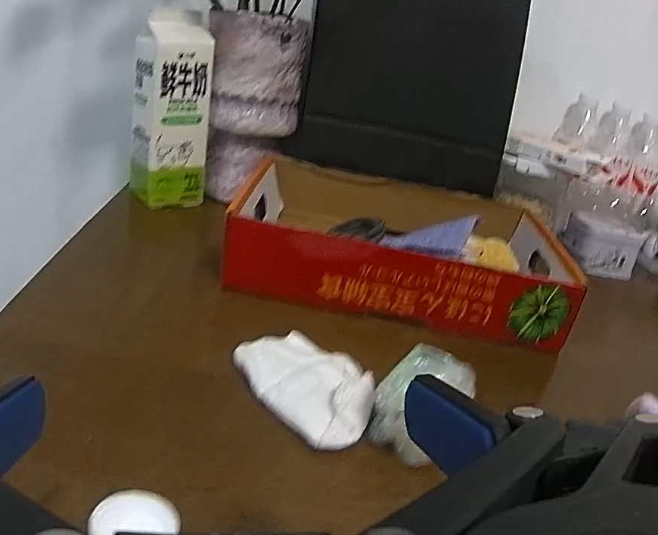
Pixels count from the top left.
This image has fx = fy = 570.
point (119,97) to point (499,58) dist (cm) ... 53
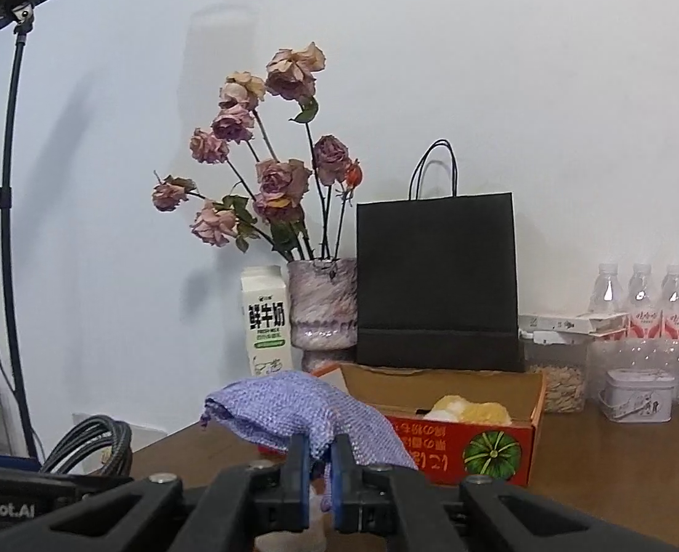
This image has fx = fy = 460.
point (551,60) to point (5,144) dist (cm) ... 106
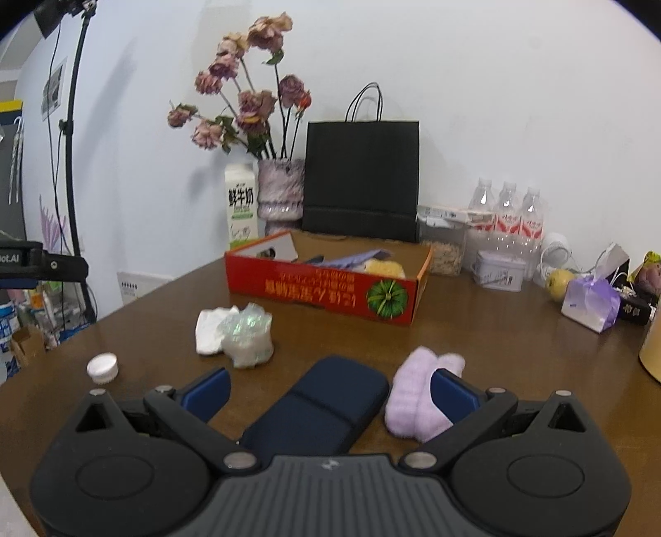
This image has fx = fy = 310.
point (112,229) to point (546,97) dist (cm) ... 161
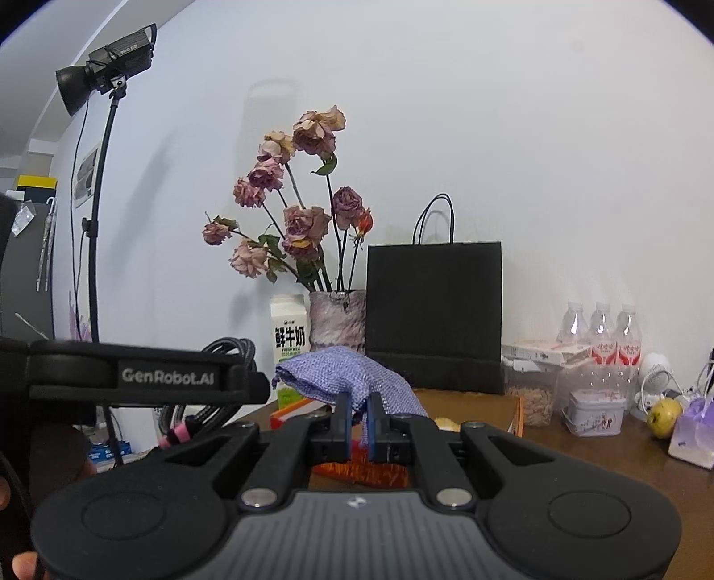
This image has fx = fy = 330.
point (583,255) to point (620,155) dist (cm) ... 26
